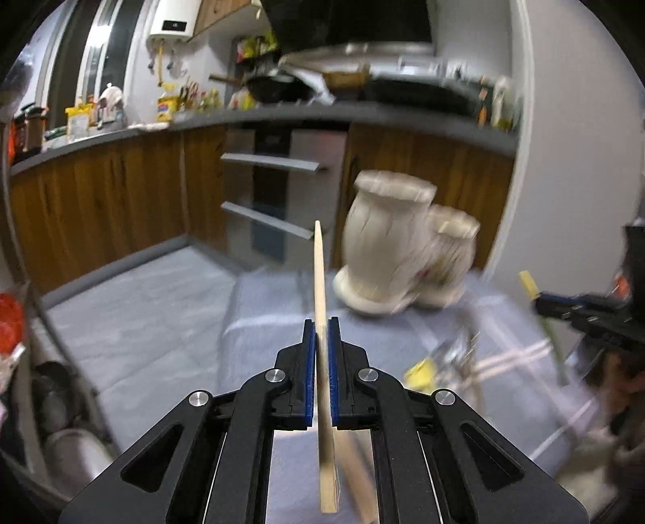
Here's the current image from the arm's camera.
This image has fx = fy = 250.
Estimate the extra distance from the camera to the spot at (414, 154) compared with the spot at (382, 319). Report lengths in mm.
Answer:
236
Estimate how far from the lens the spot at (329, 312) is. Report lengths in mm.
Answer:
294
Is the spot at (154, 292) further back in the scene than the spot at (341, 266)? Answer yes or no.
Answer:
yes
